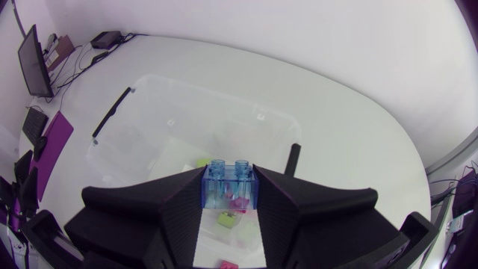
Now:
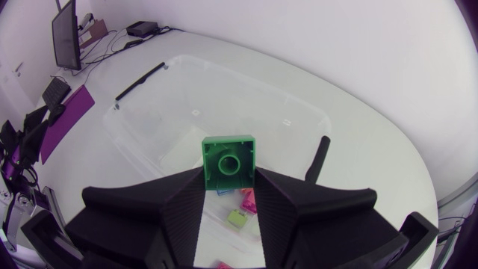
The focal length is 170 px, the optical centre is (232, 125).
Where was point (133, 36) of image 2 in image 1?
[98, 49]
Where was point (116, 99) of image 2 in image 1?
[93, 136]
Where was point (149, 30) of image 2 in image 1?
[112, 40]
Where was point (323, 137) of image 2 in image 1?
[293, 145]
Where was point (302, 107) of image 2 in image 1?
[270, 114]
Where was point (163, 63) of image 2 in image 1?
[130, 88]
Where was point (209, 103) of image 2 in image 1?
[181, 116]
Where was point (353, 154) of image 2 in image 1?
[331, 138]
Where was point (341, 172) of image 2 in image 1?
[321, 158]
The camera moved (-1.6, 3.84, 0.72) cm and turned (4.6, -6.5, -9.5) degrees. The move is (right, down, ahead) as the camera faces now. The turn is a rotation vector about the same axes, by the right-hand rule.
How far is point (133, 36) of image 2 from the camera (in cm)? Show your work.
Same point in image 1: (98, 49)
Lens distortion: too large to triangulate
Estimated depth ~ 82.6 cm
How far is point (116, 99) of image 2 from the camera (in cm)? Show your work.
Same point in image 1: (93, 136)
Lens distortion: too large to triangulate
Estimated depth ~ 21.5 cm
